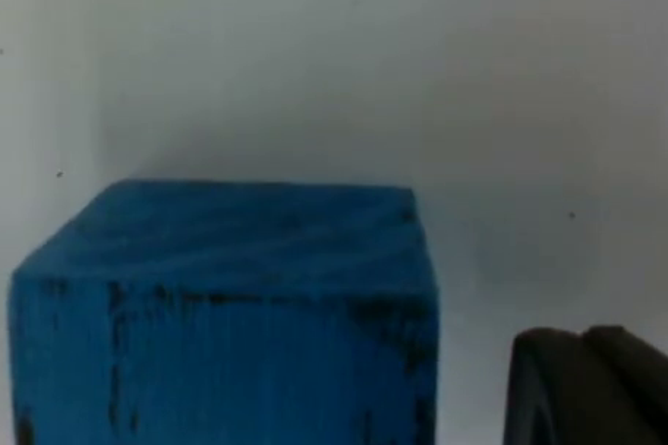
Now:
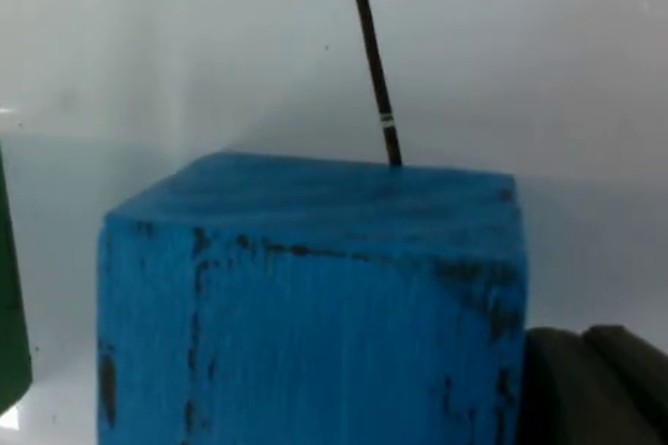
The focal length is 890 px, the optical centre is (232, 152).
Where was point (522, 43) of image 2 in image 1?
out of view
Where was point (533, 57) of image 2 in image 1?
out of view
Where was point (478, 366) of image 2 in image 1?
moved
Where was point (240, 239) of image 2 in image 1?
moved
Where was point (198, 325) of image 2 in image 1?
moved
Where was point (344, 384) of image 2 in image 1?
moved
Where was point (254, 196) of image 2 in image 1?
moved
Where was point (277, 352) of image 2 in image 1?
moved
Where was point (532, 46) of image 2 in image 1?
out of view
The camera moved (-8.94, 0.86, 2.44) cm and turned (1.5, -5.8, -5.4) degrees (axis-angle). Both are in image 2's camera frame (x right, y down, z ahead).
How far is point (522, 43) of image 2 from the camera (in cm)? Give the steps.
In image 1: out of view, so can't triangulate
Depth ≈ 13.6 cm
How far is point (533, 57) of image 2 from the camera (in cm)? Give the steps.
In image 1: out of view, so can't triangulate
Depth ≈ 13.6 cm
